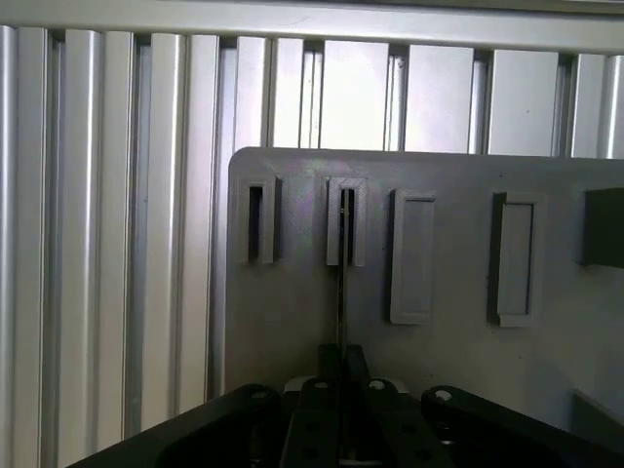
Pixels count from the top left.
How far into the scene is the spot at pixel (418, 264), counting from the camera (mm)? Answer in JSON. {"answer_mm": 164}
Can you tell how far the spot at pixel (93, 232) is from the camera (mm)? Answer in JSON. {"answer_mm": 180}
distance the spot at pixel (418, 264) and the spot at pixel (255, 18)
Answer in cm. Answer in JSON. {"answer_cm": 13}
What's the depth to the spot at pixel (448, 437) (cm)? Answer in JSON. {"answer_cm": 10}
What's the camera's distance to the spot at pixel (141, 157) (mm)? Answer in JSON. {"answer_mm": 181}
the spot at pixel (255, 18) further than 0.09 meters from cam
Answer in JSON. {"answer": true}
